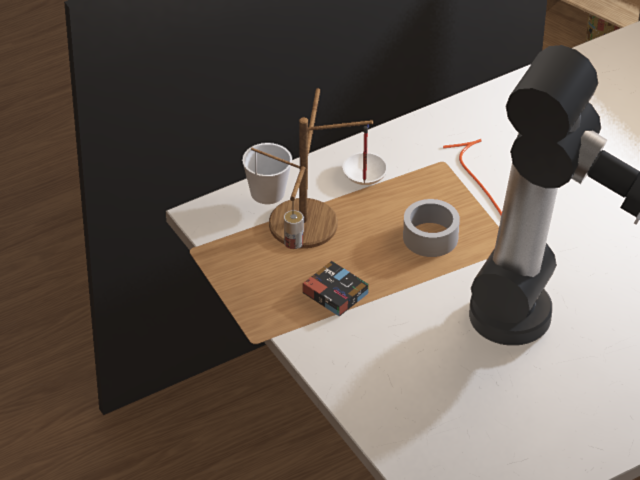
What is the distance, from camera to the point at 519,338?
3955 mm

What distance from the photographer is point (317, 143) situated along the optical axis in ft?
15.834

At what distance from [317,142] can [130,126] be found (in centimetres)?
48.3

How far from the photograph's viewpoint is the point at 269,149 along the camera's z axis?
4.170 m

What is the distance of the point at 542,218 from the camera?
379.8 centimetres

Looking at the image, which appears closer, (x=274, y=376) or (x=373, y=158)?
(x=373, y=158)

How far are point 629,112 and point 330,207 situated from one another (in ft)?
2.060

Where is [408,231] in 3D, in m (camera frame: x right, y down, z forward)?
(0.155, -0.015, 4.111)

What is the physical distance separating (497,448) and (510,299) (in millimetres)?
260

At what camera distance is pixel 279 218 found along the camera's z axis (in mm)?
4170

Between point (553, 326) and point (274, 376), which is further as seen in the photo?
point (274, 376)

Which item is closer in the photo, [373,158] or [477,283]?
[477,283]

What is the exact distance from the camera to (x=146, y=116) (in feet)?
14.790

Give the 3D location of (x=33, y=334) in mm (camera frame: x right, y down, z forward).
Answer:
(-631, 208, 5166)

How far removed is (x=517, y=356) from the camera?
395.3 centimetres

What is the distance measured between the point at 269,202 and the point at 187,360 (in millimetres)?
950

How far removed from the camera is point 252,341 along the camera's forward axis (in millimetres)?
3973
